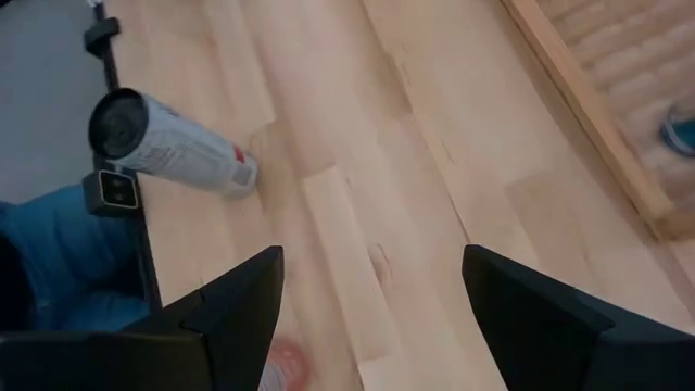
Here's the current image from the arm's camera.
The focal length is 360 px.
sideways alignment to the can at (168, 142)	14.2 centimetres to the left
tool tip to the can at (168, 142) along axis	16.6 centimetres
